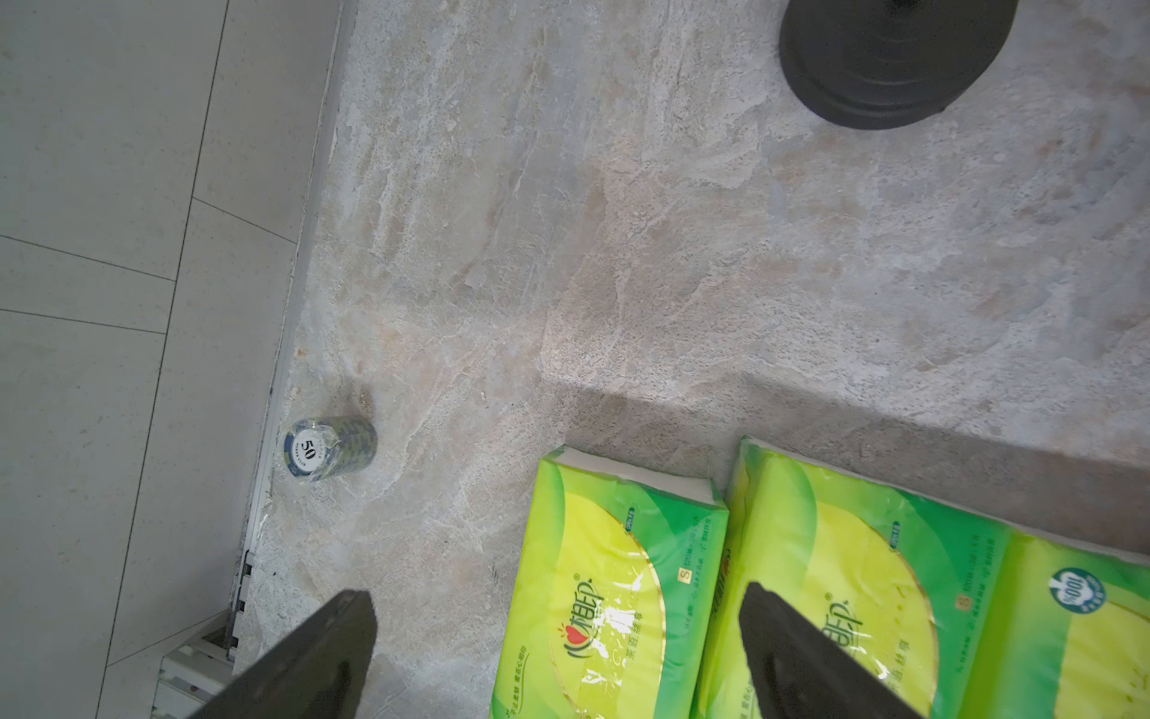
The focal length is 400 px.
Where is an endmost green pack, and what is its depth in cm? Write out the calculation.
Pixel: (604, 640)
Endpoints: (516, 580), (707, 619)
Span in the image = √((707 − 516)² + (619 − 580)²) = 195 px
True span ≈ 9.1 cm
Depth = focal length × true span / span in the image = 400 × 9.1 / 195 = 18.7 cm
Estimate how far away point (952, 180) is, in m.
0.223
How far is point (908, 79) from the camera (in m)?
0.218
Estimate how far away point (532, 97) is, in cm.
27.9
